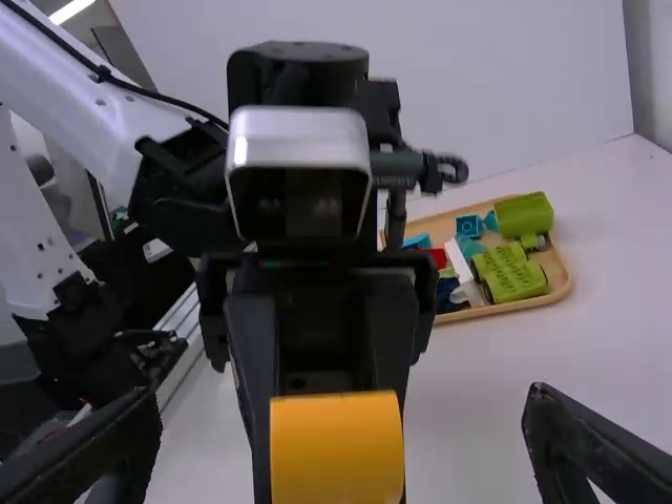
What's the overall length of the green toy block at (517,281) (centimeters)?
~6.4 cm
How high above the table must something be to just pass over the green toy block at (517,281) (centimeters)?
~2.6 cm
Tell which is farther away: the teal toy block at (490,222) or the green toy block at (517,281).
the teal toy block
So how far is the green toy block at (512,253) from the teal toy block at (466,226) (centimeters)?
~11.7 cm
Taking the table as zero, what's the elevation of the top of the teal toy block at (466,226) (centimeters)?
~3.0 cm
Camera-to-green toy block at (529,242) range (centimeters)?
~49.5 cm
